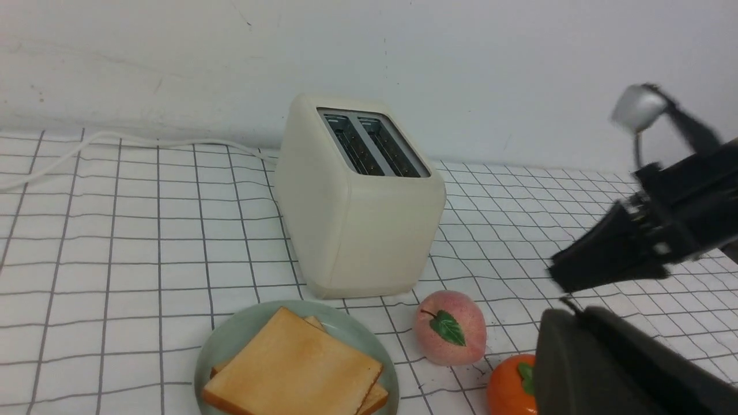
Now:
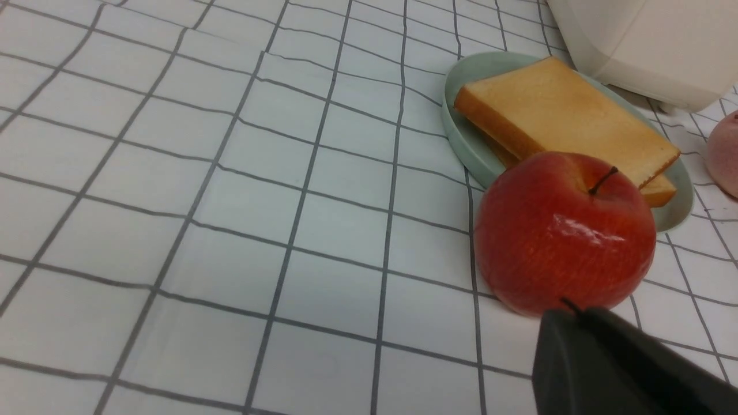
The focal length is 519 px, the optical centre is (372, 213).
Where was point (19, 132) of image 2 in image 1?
out of view
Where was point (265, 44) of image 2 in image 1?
[31, 393]
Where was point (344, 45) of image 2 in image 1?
[105, 358]
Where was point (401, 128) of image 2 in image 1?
out of view
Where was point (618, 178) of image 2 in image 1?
out of view
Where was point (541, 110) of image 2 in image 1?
[272, 380]
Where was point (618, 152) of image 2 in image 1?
[334, 393]
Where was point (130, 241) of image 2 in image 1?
out of view
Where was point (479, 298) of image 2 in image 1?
out of view
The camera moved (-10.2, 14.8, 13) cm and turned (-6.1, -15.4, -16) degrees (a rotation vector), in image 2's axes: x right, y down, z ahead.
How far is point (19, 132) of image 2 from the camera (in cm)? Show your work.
Match in image 1: out of view, so can't triangulate
Estimated depth ~ 24.5 cm
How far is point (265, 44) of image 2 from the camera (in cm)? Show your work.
Match in image 1: (31, 393)
Lens distortion: small
With the camera's turn undone = (31, 393) rotated by (6.1, 15.4, 16) degrees = (185, 247)
Parallax in y = 247 - 44 = 203 px
Pixels from centre = 247 - 213 = 34 px
Depth = (focal length * move down - pixels from centre * move ahead) / parallax = (519 * 14.8 - 34 * 13) / 203 = (7681.2 - 442) / 203 = 7239.2 / 203 = 35.7 cm
